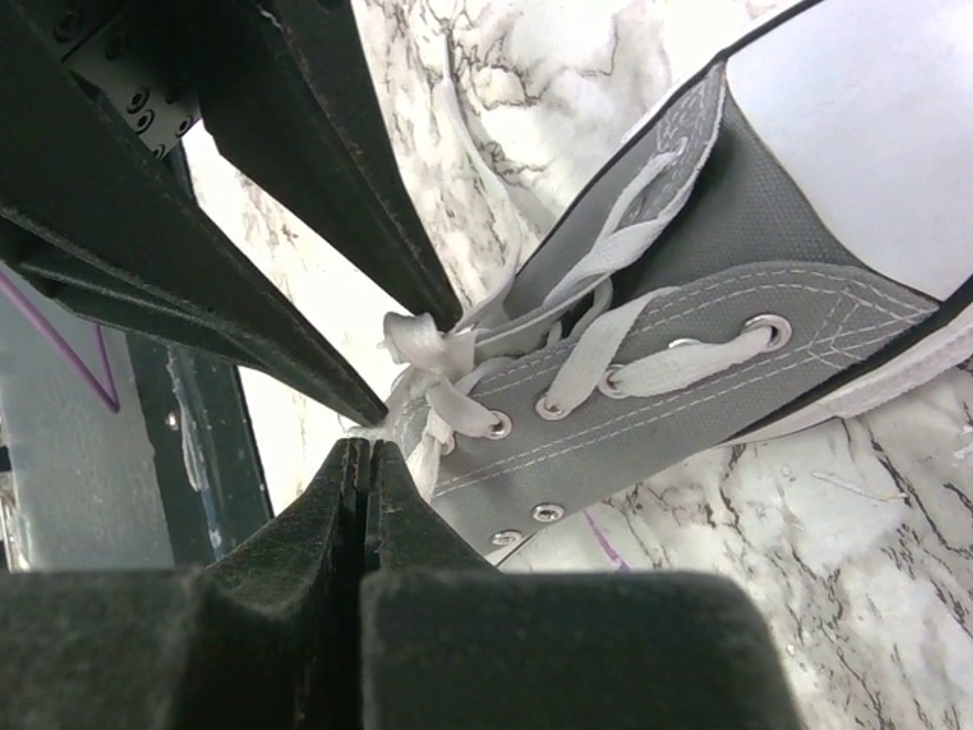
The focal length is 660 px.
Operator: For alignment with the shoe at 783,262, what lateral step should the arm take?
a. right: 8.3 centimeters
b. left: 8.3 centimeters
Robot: a
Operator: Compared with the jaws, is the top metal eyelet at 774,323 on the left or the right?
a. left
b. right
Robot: b
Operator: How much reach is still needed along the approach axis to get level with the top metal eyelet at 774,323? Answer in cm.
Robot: 1.3 centimeters.
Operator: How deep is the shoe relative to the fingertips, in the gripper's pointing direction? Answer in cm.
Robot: 1.9 centimeters.
